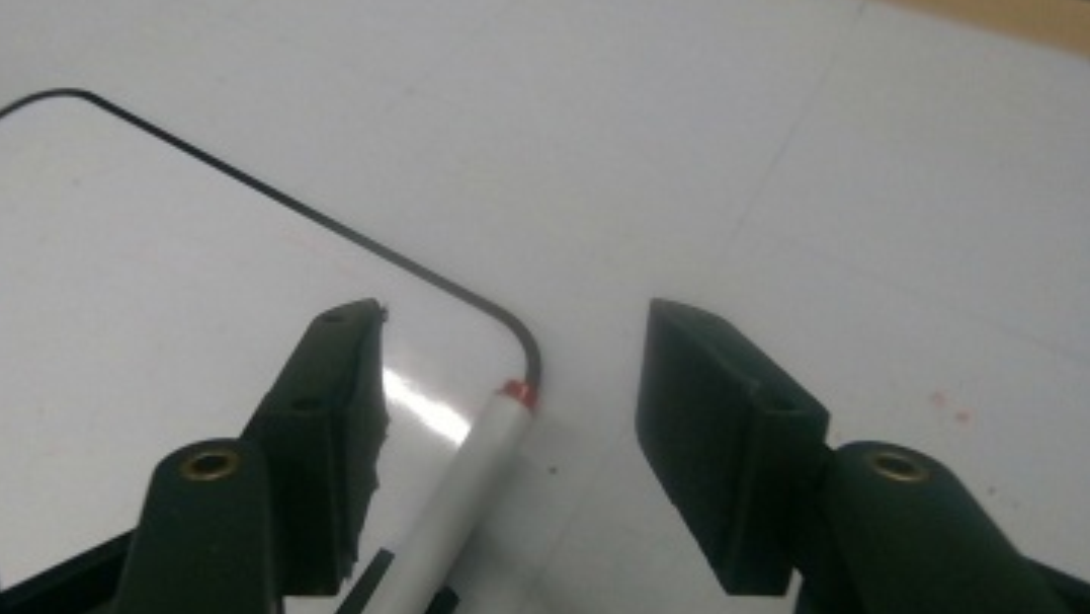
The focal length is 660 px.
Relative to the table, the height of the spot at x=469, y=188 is 0 cm.
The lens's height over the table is 14 cm.
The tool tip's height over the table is 4 cm.
